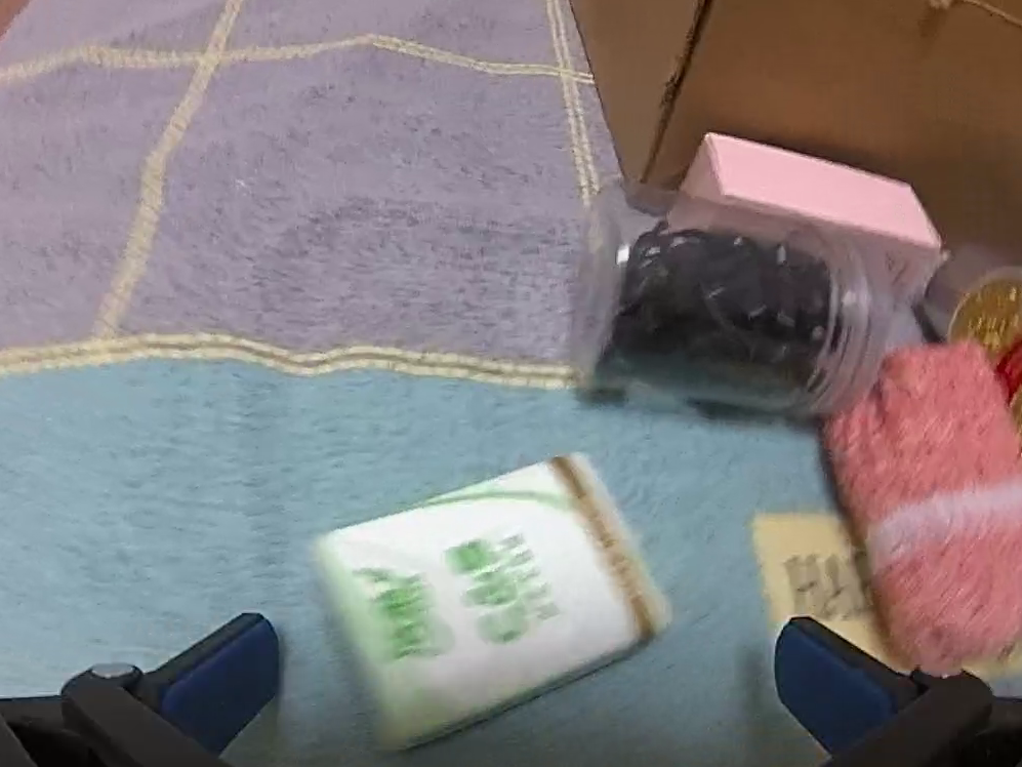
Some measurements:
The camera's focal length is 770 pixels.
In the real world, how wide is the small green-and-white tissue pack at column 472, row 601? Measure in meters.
0.062 m
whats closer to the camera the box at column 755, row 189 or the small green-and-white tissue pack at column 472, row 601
The small green-and-white tissue pack
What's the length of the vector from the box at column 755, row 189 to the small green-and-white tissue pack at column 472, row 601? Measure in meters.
0.140 m
